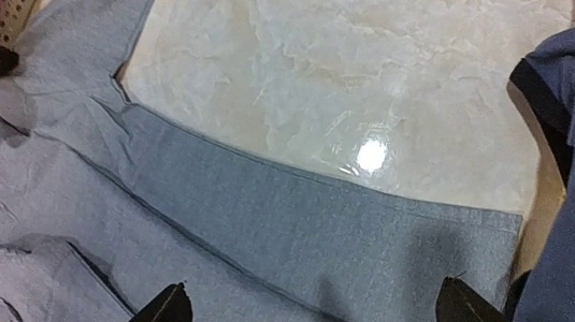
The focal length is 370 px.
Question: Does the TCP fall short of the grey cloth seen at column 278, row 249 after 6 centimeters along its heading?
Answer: yes

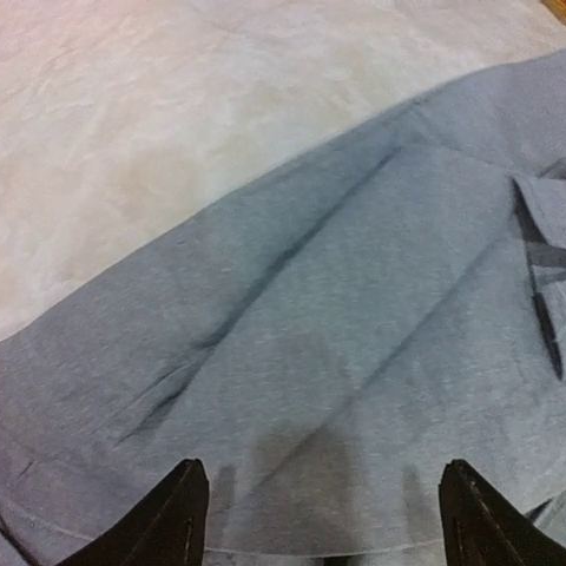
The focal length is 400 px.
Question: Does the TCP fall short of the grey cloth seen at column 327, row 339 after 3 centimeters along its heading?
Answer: yes

